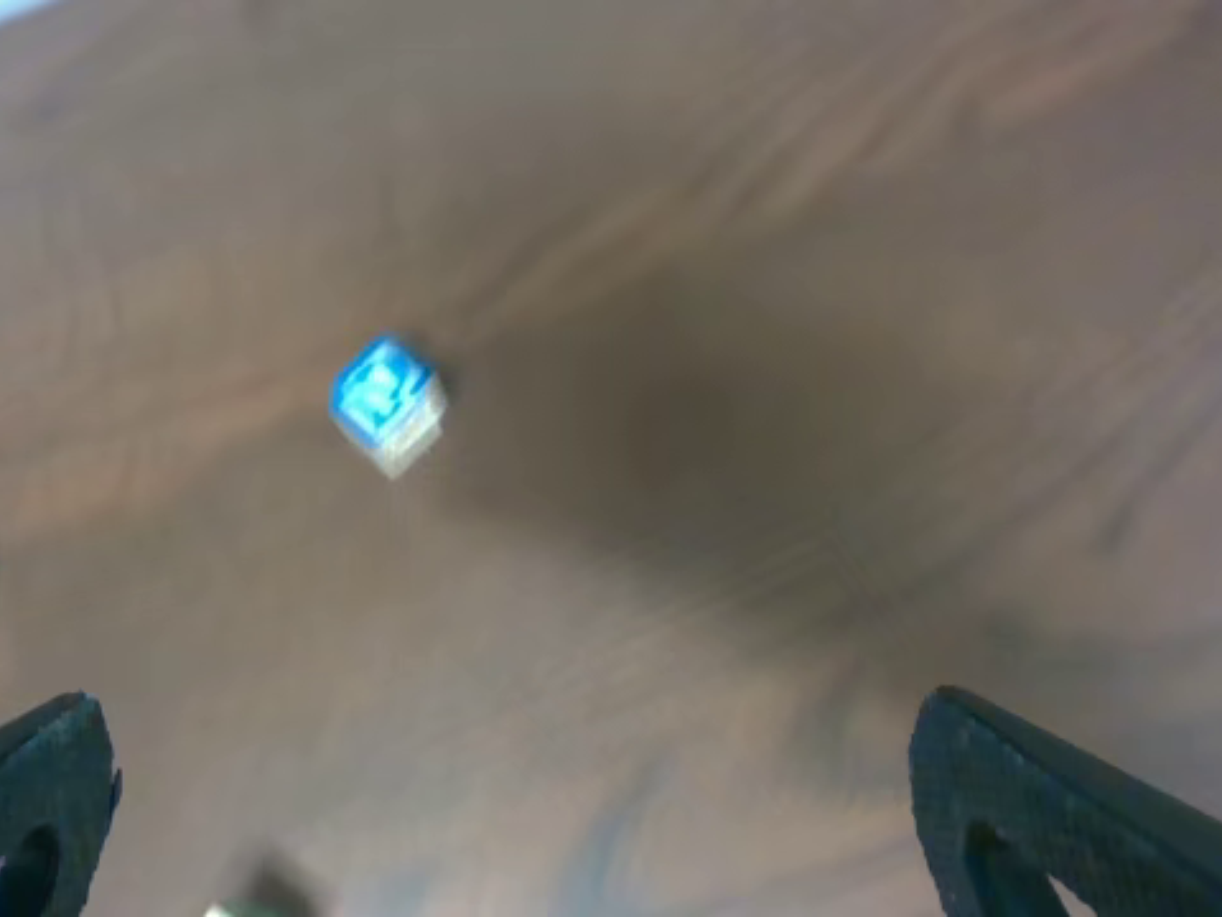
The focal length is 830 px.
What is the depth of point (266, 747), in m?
0.30
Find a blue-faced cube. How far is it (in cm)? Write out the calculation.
Position in the image: (385, 393)
Edge pixels: (351, 363), (431, 442)
Size in pixels = √((431 - 351)² + (442 - 363)²) = 112 px
Actual size ≈ 4.6 cm
Distance from the camera = focal length · actual size / size in pixels = 830 · 4.6 / 112 = 34.1 cm
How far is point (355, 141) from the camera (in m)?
0.41
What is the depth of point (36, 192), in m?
0.42
